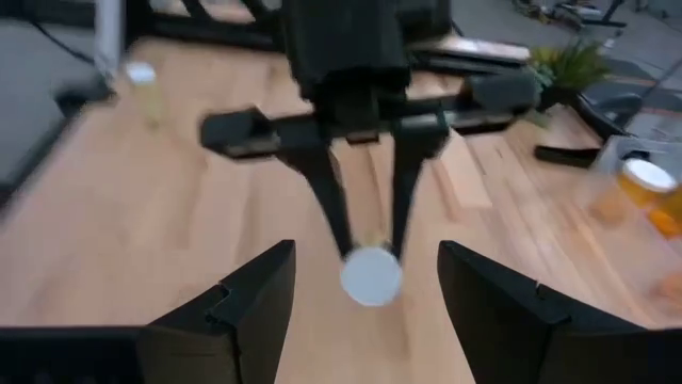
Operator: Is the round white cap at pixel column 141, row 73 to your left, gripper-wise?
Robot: yes
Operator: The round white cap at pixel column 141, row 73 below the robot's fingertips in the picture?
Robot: no
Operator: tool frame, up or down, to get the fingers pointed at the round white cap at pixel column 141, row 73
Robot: up
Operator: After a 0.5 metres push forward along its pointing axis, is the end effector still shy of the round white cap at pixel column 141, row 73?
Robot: no
